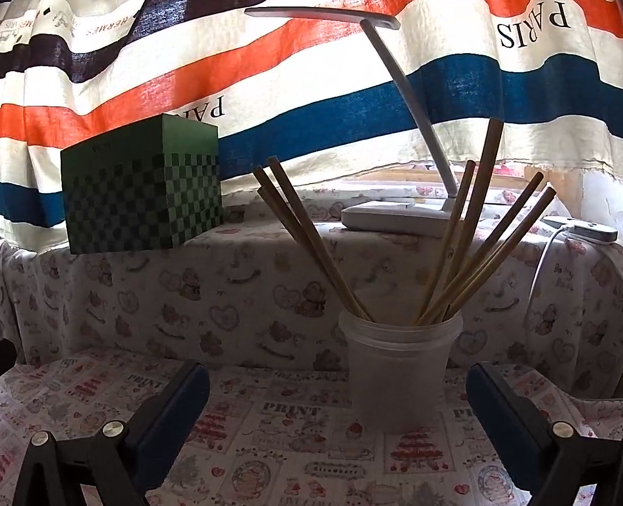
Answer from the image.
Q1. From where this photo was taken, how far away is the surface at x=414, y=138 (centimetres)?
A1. ~32.7 cm

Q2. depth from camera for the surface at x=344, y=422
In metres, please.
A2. ~0.235 m

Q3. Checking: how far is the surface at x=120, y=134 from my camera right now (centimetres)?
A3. ~25.6 cm

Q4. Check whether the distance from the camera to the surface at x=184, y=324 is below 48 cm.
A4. Yes

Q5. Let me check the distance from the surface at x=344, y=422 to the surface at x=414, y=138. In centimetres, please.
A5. ~30.8 cm

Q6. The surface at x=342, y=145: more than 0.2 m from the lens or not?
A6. Yes

